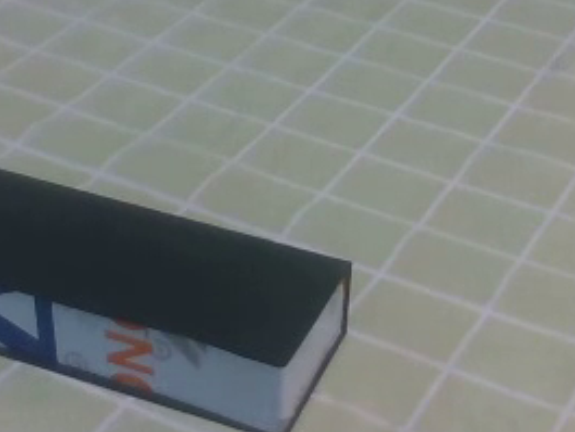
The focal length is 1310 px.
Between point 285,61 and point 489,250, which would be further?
point 285,61

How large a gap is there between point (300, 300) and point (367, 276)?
0.09 m

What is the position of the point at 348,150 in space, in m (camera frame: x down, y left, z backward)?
(-0.032, -0.030, -0.651)

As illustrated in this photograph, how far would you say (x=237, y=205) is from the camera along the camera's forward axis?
2.007 ft

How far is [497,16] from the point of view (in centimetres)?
76.8

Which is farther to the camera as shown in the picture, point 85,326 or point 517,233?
point 517,233

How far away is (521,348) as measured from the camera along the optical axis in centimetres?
53.5

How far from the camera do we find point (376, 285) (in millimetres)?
566

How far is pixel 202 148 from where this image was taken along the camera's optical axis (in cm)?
64.8

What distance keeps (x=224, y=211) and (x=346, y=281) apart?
0.12m

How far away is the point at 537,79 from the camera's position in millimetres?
710

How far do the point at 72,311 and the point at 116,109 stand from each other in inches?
8.41

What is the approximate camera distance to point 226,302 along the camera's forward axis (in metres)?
0.48

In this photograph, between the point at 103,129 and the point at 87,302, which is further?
the point at 103,129

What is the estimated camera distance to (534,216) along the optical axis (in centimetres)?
61.0

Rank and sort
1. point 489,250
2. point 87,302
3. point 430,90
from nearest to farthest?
point 87,302 → point 489,250 → point 430,90

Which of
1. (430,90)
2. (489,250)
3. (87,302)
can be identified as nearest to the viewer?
(87,302)

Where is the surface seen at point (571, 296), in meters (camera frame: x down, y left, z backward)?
(0.034, -0.122, -0.562)

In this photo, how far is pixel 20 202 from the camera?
53.2 cm

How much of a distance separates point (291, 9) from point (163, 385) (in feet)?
1.11

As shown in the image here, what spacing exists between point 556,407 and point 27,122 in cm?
30.7

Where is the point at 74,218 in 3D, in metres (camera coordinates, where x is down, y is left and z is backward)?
(0.001, 0.085, -0.529)

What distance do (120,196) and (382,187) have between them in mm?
124
